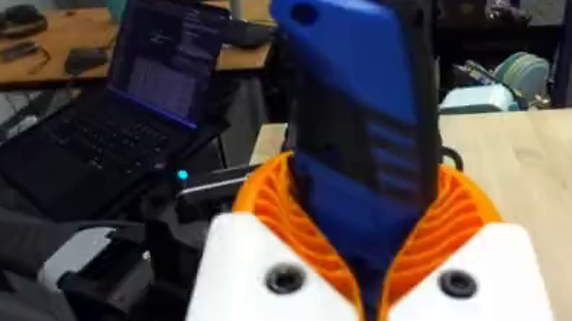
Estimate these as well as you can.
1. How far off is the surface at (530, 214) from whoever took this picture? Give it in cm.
64.3
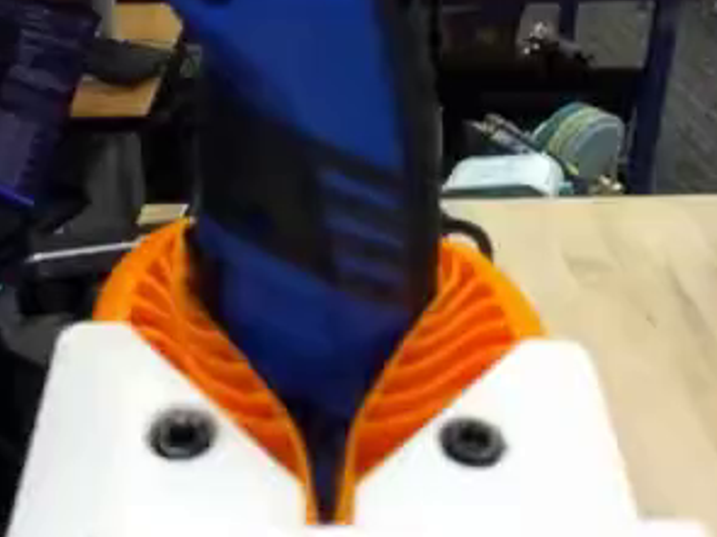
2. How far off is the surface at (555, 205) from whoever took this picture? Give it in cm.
90.9
